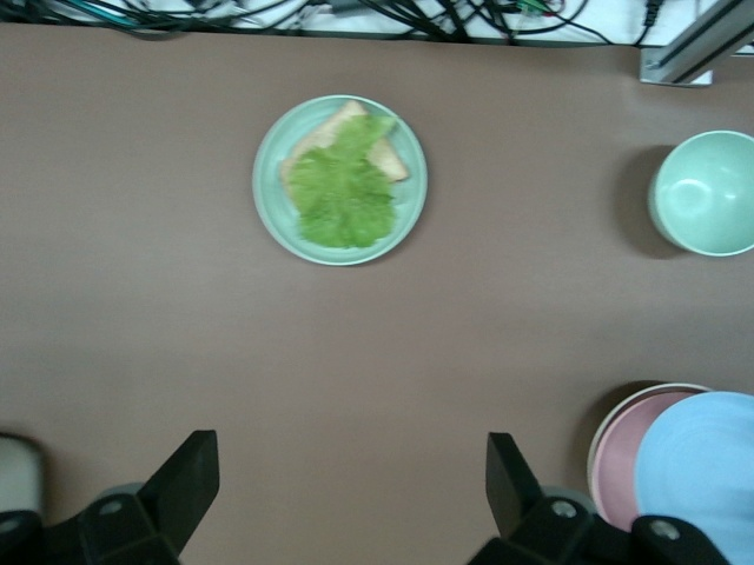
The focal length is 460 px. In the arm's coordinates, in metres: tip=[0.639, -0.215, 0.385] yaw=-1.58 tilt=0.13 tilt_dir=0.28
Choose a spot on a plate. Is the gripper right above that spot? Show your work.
Plate: at (278, 214)
Where the gripper would land: (385, 349)
Gap right in the image ≈ -0.125 m
Gap up in the image ≈ 0.165 m
Image right, in the arm's axes = (cos(yaw), sin(yaw)) = (cos(-1.58), sin(-1.58)) = (-0.009, -1.000)
Image up, in the arm's axes = (-sin(yaw), cos(yaw)) = (1.000, -0.009)
Move = gap right * image right + gap up * image up = -0.125 * (-0.009, -1.000) + 0.165 * (1.000, -0.009) = (0.166, 0.124) m
New position = tip + move = (0.639, -0.215) + (0.166, 0.124) = (0.805, -0.091) m
Distance to move = sqrt(0.166^2 + 0.124^2) = 0.207 m
Lined up (within 0.02 m)? 0.207 >= 0.02, so no
